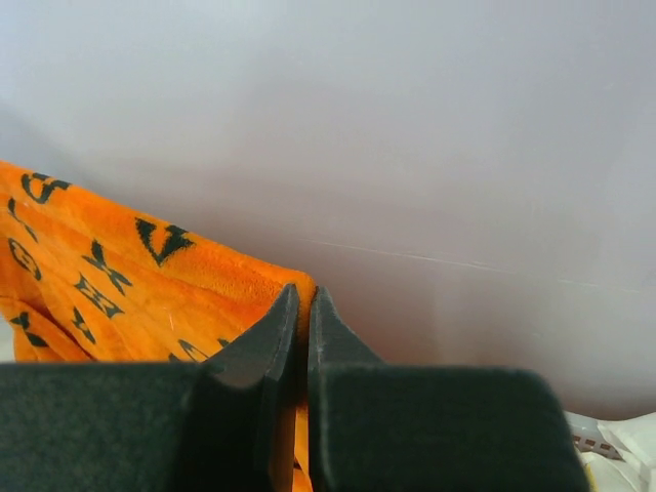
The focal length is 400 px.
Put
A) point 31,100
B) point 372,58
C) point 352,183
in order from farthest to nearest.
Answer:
point 31,100 > point 352,183 > point 372,58

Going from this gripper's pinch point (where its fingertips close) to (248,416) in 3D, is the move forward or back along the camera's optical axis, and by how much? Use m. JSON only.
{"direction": "back", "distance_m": 0.100}

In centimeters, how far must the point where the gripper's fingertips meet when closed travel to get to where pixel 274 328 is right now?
4.9

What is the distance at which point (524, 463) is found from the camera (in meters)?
0.029

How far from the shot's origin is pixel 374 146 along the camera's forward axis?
0.858ft

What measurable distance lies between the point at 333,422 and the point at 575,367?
39.1 cm

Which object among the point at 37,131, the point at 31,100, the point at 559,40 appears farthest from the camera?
the point at 37,131

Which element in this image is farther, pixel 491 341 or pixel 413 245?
pixel 491 341

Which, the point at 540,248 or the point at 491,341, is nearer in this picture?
the point at 540,248

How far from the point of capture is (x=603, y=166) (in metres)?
0.203

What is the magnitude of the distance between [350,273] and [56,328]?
0.314m

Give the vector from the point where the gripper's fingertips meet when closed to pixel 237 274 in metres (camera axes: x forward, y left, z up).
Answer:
(0.020, 0.031, 0.006)

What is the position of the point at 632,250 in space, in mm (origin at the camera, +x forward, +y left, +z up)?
(233, -182, -4)

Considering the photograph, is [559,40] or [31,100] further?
[31,100]

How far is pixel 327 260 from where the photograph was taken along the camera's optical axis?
39.4 centimetres

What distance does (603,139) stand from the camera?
0.194 metres

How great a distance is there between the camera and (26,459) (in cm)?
2.9

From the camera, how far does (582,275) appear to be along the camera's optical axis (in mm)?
263

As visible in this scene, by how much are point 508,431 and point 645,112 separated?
0.209 m

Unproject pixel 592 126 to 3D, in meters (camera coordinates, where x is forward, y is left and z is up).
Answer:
(0.192, -0.130, 0.057)

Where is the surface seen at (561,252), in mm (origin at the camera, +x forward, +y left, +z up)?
(257, -153, -6)

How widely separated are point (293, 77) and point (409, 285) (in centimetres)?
20.6

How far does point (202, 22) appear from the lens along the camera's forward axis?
25.1 centimetres

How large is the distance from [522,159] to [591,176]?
1.41 inches

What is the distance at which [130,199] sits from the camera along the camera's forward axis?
0.491 meters

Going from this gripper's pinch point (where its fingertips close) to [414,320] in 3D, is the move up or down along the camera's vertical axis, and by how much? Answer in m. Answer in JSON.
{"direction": "down", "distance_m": 0.058}

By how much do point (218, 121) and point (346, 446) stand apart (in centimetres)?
31.5
